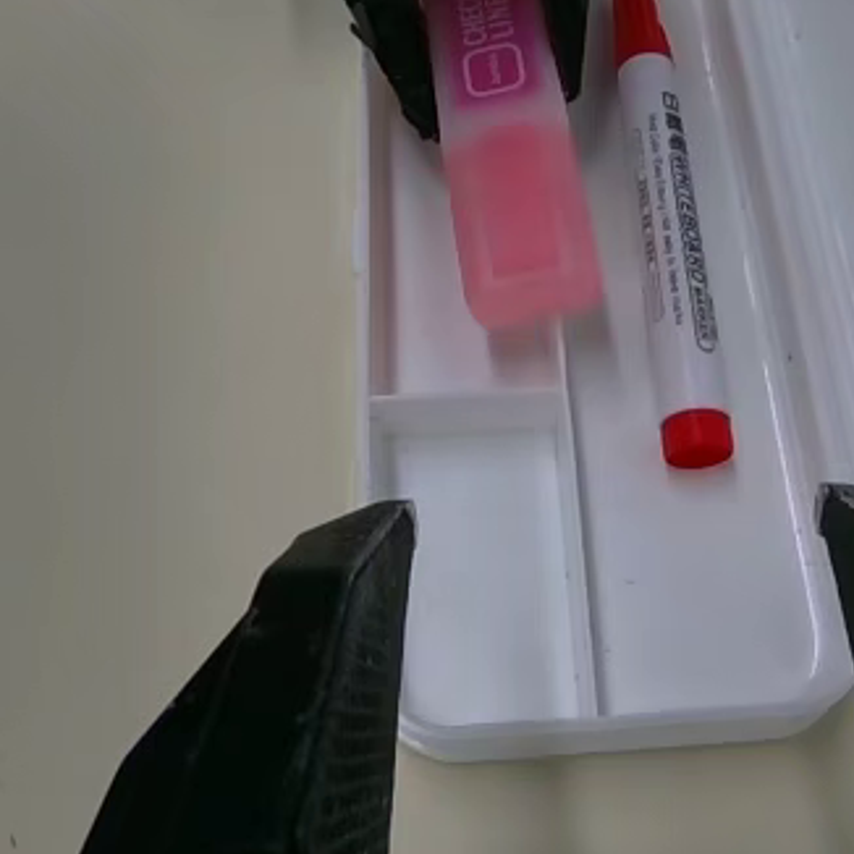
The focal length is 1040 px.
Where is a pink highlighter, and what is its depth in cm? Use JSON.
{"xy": [509, 150], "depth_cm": 21.2}
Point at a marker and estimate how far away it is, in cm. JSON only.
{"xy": [682, 326], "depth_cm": 21.0}
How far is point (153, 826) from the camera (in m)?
0.062
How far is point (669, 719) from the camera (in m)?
0.184
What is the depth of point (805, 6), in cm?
23.7
